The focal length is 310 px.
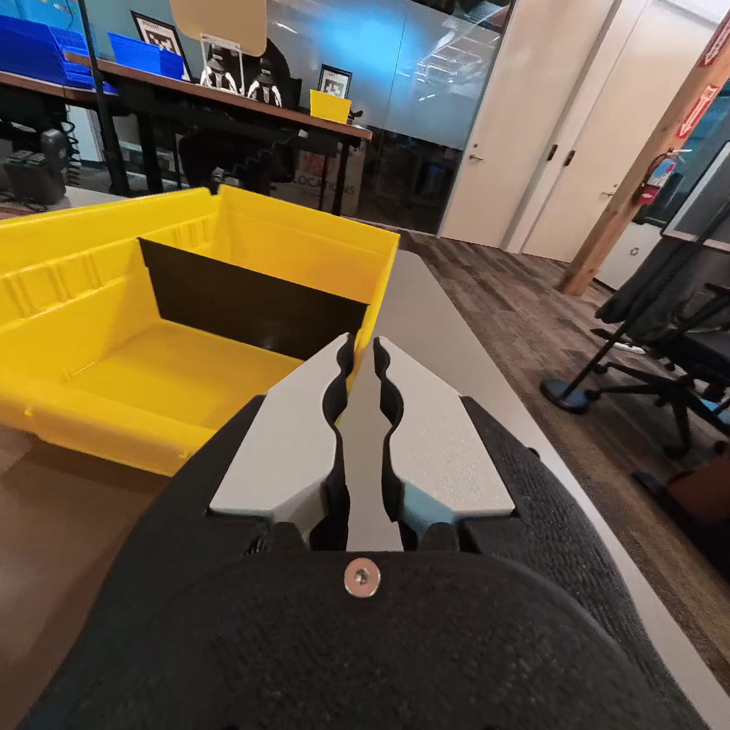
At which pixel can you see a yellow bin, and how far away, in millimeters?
(99, 426), 131 millimeters

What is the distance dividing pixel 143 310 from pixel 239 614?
0.284 metres

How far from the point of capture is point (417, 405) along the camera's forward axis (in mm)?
93

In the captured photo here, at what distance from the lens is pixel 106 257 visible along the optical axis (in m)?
0.216

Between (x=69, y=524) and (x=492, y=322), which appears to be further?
(x=492, y=322)

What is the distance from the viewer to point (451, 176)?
359.3cm

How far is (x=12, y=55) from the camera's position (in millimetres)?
1218

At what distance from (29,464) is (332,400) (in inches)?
7.80

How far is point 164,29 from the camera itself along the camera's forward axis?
1.847m

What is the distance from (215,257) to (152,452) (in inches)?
10.41

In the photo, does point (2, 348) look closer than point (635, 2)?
Yes

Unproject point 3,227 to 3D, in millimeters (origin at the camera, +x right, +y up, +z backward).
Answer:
(-188, 71, -159)

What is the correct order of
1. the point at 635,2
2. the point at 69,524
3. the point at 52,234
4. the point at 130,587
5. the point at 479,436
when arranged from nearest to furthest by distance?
1. the point at 130,587
2. the point at 479,436
3. the point at 69,524
4. the point at 52,234
5. the point at 635,2

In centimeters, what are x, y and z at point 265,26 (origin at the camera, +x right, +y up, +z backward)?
(-38.3, 129.7, -117.5)

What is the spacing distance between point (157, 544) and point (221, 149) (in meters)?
1.860

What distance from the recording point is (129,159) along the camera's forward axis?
3.116 meters

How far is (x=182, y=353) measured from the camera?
0.253 metres

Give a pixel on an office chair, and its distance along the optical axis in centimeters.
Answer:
(671, 335), 135.8 centimeters

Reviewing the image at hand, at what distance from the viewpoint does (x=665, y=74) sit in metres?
3.154
